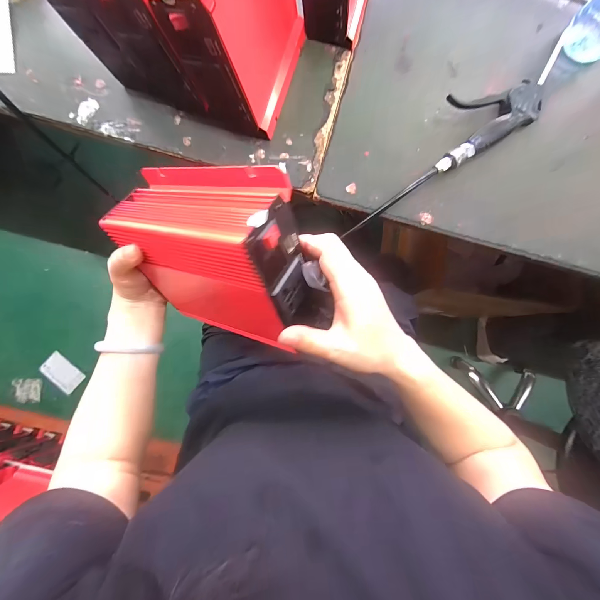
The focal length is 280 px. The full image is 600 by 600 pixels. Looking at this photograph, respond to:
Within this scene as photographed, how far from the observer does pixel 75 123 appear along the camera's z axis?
35.7 cm

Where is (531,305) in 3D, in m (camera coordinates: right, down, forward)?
(0.652, 0.016, 0.790)

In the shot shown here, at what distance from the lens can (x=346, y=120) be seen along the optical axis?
1.246 feet

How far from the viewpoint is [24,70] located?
0.359 m

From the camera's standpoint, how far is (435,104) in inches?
15.17

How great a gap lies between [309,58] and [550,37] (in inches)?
13.19

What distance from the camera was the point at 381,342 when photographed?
241mm

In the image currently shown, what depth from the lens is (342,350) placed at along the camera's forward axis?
230 millimetres

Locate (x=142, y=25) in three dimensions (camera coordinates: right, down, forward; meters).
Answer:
(-0.146, -0.255, 0.261)

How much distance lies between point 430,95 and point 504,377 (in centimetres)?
113.6

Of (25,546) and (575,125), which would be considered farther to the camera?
(575,125)

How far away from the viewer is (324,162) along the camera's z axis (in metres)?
0.374

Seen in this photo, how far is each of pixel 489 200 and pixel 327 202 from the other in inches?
8.70

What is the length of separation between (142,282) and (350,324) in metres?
0.225

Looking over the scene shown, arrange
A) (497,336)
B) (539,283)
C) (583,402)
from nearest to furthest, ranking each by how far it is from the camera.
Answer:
(583,402)
(539,283)
(497,336)

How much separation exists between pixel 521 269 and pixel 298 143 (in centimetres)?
75.2

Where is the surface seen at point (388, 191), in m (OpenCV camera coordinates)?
(0.117, -0.144, 0.372)

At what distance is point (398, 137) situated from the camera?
0.381m

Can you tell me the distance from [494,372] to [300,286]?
1.249 m

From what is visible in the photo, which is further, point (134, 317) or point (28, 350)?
point (28, 350)

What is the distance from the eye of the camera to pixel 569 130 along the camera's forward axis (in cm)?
38.8

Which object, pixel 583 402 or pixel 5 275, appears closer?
pixel 583 402

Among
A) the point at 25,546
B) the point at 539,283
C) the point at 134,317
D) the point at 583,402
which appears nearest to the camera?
the point at 25,546
